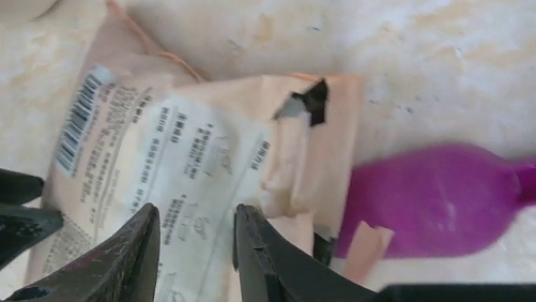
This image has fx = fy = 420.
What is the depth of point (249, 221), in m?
0.124
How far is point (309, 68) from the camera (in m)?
0.270
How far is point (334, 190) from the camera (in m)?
0.217
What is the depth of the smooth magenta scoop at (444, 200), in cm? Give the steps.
Actual span ≈ 5.5 cm
Opposite edges: (444, 145), (444, 256)
Span in pixels = 256 - 145 = 111 px
Depth = focal length * actual span / span in pixels = 420 * 5.5 / 111 = 20.8 cm
